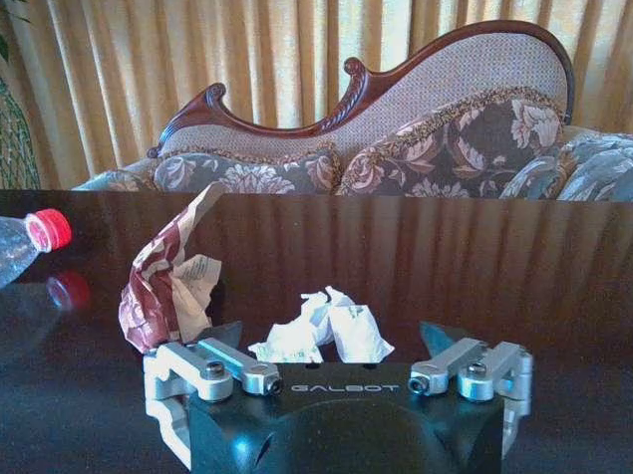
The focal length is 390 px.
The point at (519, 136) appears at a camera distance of 1.23 meters.
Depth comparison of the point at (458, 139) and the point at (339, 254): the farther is the point at (458, 139).
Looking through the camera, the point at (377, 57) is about 1.95 meters away.
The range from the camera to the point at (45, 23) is 2.07 meters.
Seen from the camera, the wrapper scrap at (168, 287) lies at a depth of 0.22 meters.
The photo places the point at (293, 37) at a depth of 1.95 meters.
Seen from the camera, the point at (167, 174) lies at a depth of 1.43 meters.
